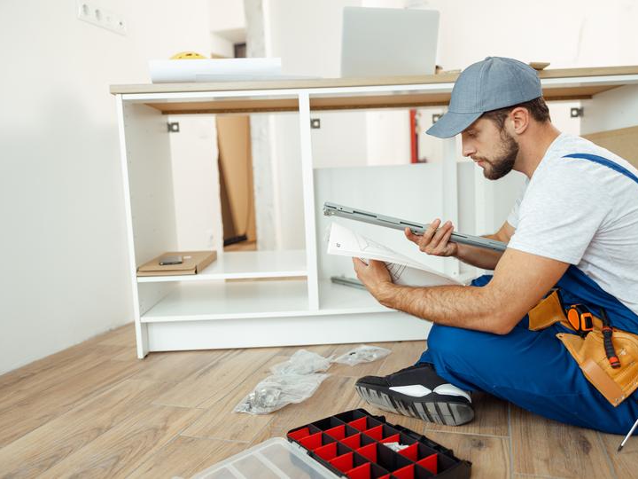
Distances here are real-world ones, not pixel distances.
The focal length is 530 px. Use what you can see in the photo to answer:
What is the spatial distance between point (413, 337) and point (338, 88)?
849 mm

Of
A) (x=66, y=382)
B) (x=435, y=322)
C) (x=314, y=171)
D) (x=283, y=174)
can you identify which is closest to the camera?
(x=435, y=322)

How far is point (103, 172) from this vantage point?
2.16 metres

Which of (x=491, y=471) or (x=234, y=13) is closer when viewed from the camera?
(x=491, y=471)

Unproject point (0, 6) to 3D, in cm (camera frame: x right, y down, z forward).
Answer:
(-99, -72, 167)

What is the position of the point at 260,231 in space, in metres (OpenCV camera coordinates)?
(-0.43, -0.06, 3.90)

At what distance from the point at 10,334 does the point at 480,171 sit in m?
1.66

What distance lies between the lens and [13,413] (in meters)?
1.35

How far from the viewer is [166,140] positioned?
207 centimetres

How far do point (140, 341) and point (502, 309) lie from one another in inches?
47.4

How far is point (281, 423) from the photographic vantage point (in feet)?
3.99

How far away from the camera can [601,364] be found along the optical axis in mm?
989

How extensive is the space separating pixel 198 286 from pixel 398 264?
1207mm

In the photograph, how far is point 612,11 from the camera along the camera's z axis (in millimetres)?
3468

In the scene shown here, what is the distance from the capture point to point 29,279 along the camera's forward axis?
1780 mm

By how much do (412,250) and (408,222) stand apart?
0.93 m

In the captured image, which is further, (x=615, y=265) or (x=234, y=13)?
(x=234, y=13)

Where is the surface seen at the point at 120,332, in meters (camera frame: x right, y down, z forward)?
(-0.79, 0.37, 2.13)

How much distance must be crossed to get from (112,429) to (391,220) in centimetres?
80

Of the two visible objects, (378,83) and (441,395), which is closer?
(441,395)

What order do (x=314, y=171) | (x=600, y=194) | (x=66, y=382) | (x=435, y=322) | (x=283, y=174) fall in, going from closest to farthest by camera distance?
1. (x=600, y=194)
2. (x=435, y=322)
3. (x=66, y=382)
4. (x=314, y=171)
5. (x=283, y=174)

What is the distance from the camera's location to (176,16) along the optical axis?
282 cm

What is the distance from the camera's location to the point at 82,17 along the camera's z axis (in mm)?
2033
